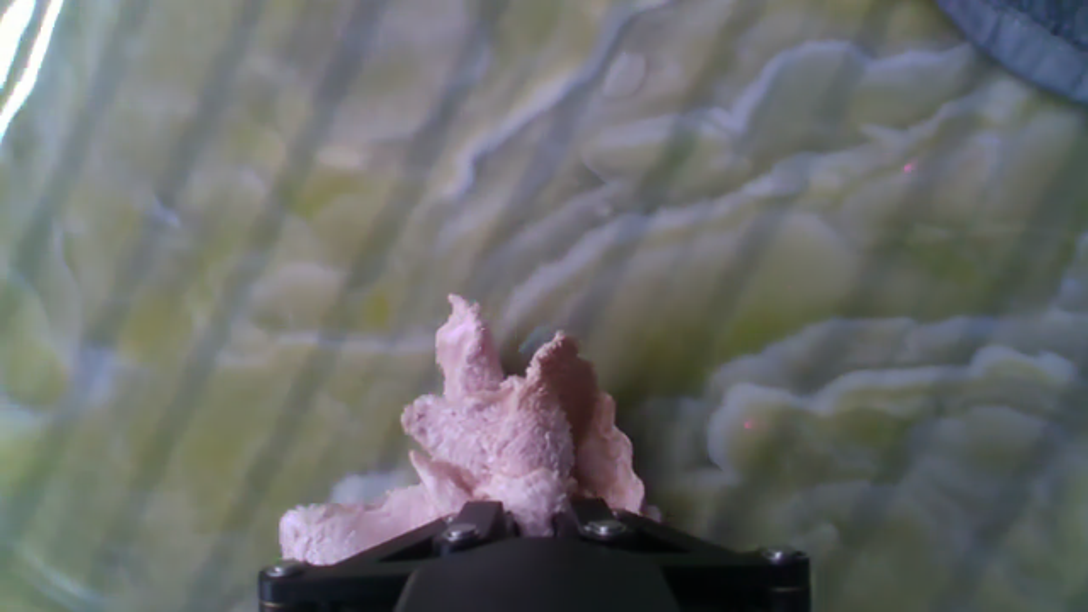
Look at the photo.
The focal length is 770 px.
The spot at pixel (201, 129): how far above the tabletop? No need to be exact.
around 0mm
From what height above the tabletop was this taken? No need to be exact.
around 273mm
